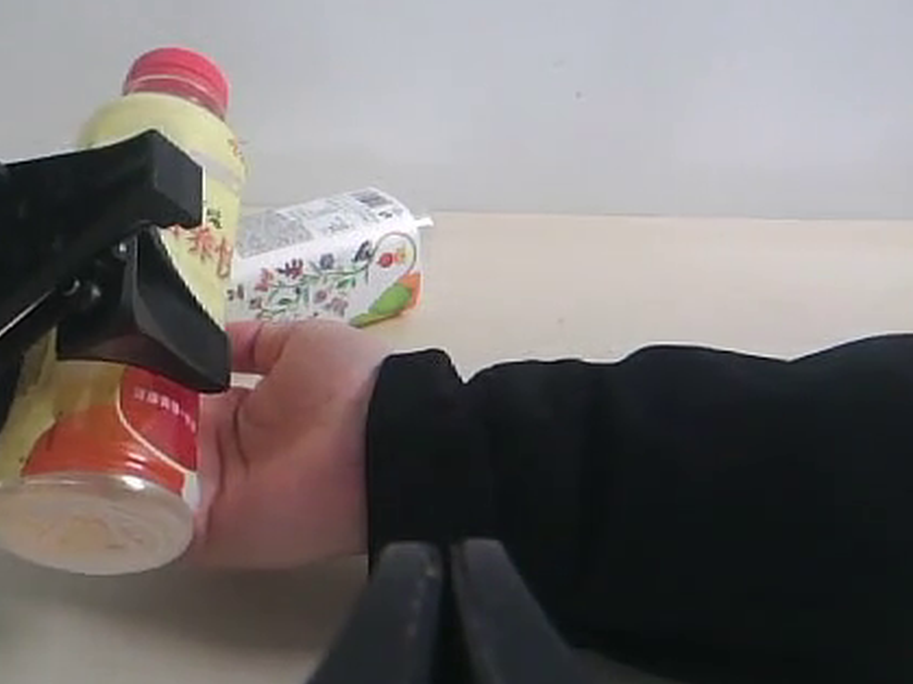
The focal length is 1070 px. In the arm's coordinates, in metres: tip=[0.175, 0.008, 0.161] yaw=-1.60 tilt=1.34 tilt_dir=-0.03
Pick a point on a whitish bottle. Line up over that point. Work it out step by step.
Whitish bottle: at (325, 260)
Where the gripper would land: below the picture
Gap right in the picture ≈ -0.043 m
Gap up in the picture ≈ 0.359 m
Picture right, in the arm's axes = (cos(yaw), sin(yaw)) = (cos(-1.60), sin(-1.60)) = (-0.029, -1.000)
Picture up, in the arm's axes = (-sin(yaw), cos(yaw)) = (1.000, -0.029)
Move = gap right × picture right + gap up × picture up = -0.043 × (-0.029, -1.000) + 0.359 × (1.000, -0.029) = (0.360, 0.033) m
Goal = tip + move = (0.175, 0.008) + (0.360, 0.033) = (0.535, 0.041) m
Length of the move = √(0.360² + 0.033²) = 0.362 m
Lined up already (within 0.02 m)? 0.362 ≥ 0.02, so no
